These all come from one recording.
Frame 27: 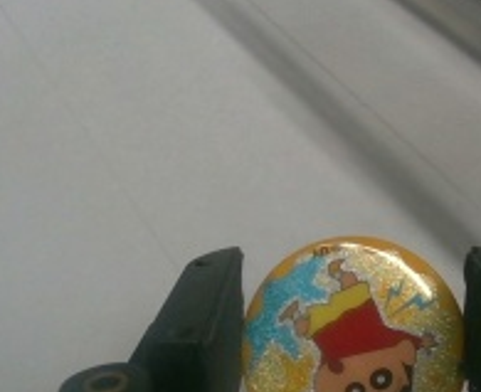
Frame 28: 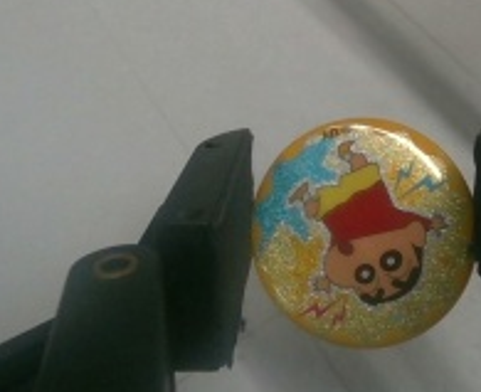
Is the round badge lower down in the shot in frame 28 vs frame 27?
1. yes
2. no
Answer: 2. no
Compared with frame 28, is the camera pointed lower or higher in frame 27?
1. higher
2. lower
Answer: 1. higher
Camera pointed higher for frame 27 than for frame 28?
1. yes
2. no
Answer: 1. yes
